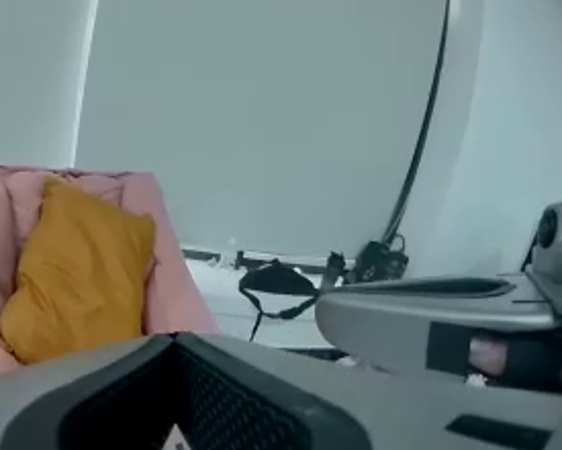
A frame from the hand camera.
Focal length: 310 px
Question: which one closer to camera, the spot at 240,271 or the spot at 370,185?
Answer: the spot at 240,271

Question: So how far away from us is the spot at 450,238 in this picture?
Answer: 158 cm

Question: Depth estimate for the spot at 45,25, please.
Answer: 82 cm

